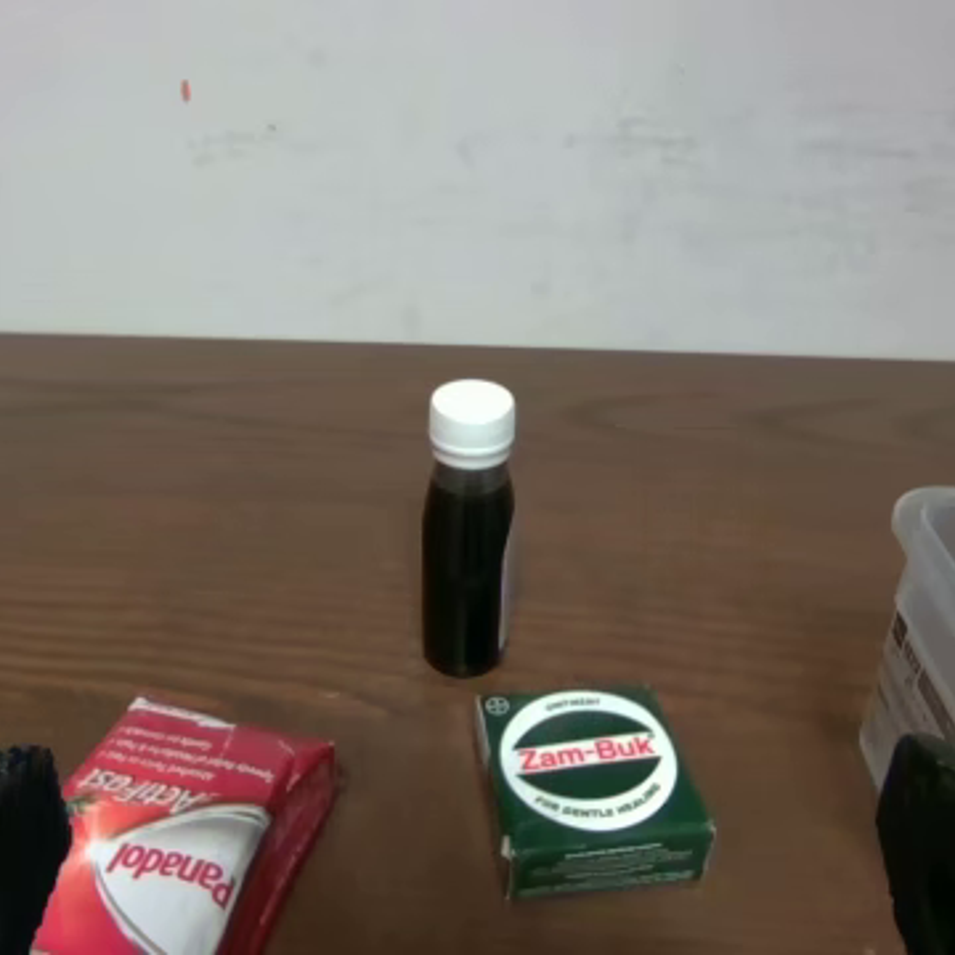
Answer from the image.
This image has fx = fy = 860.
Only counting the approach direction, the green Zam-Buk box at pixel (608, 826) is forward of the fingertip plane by 115 mm.
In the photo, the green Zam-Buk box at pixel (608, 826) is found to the right of the gripper.
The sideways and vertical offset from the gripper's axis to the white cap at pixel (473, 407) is 8 mm right and 34 mm down.
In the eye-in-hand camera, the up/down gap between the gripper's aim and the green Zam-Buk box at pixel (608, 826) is 134 mm down.
